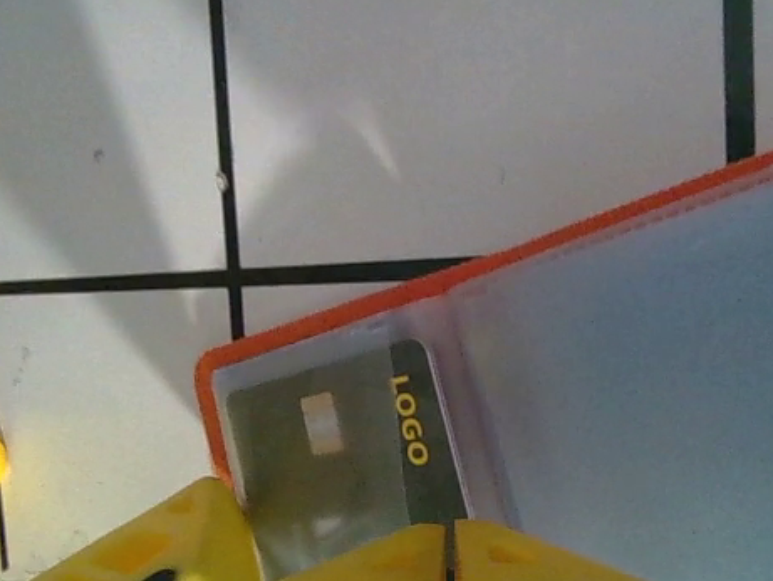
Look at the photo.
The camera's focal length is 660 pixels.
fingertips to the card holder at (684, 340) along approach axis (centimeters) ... 1.6
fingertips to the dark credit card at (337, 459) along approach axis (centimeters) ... 3.1
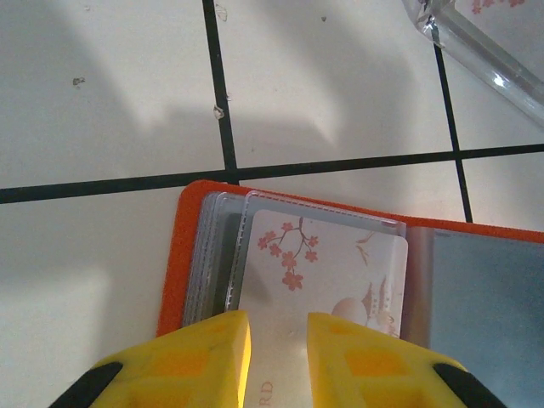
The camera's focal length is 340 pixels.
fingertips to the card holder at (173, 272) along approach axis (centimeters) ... 1.0
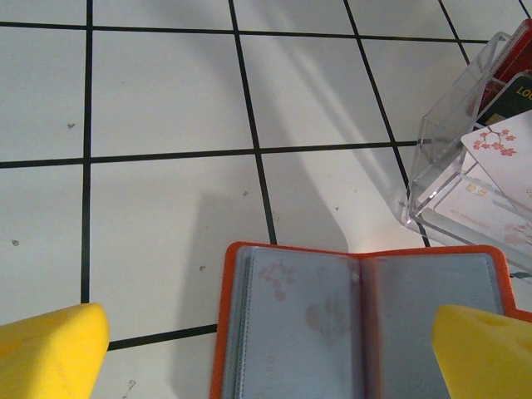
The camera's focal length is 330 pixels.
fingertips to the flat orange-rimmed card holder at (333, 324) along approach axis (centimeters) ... 5.5
